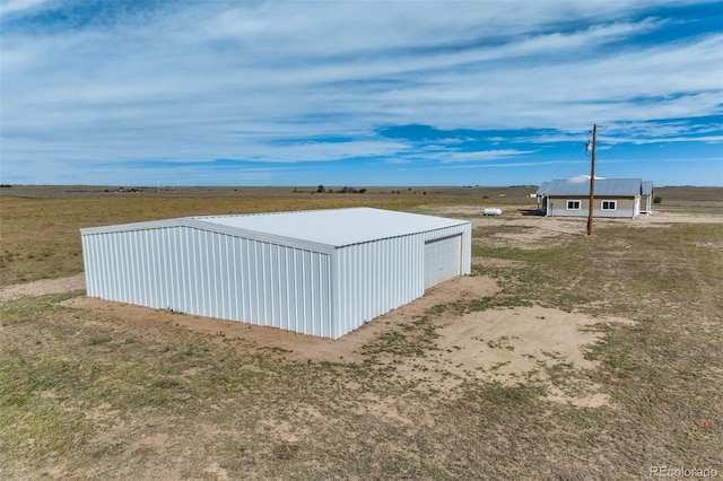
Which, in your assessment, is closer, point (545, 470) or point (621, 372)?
point (545, 470)

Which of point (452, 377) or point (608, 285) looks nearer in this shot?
point (452, 377)

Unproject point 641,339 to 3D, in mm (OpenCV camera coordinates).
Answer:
(6539, 2312, 10422)

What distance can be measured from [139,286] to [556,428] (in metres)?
12.0

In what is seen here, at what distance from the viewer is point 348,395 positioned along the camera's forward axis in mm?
7691

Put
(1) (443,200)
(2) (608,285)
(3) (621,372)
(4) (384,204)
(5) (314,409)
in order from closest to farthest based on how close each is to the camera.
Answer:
(5) (314,409) < (3) (621,372) < (2) (608,285) < (4) (384,204) < (1) (443,200)

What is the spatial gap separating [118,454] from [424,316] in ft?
27.0

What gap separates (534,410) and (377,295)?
5.84m

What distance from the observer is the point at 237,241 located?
11.6 metres

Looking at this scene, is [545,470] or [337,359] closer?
[545,470]

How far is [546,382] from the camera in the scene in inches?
323

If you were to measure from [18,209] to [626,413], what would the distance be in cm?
6544

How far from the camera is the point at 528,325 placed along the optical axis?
1154 centimetres

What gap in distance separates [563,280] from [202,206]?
5820 cm

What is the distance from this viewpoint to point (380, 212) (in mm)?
20250

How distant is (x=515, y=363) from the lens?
358 inches

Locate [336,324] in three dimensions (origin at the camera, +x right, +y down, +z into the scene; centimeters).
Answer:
(-60, 199, 1052)

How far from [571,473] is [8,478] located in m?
7.06

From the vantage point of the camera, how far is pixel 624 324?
37.9ft

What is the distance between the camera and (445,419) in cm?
691

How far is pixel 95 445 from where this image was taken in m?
6.25

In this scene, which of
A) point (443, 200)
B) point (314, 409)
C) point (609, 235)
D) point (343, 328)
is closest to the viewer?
point (314, 409)

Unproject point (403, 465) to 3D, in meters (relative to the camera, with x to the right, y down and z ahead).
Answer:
(0.55, 2.93, 5.79)
